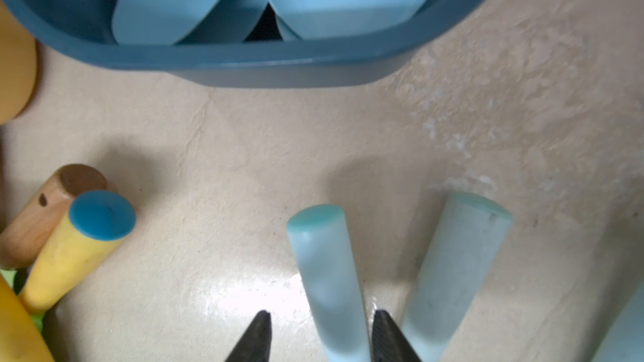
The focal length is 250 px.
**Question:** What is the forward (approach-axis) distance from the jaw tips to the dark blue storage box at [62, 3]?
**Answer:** Close to 42 millimetres.

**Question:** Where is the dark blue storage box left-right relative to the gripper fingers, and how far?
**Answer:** Looks like 93 millimetres left.

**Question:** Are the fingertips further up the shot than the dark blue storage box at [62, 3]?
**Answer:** No.

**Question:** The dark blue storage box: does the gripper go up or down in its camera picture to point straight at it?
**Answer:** Up in the wrist-cam view.

